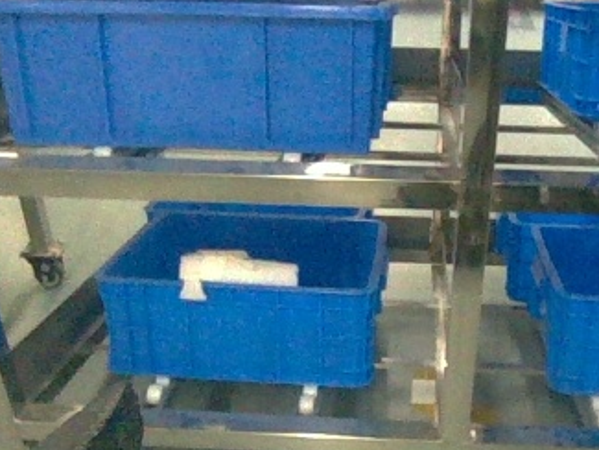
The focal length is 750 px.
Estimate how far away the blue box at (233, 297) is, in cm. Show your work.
Real span ≈ 41.8 cm
Edges: (99, 291), (381, 304)
Span in the image = √((381 − 99)² + (304 − 291)²) = 282 px
Distance from the camera = focal length × real span / span in the image = 750 × 41.8 / 282 = 111.2 cm
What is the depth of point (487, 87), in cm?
78.1
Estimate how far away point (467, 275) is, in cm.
91.5
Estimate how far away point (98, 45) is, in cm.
85.7
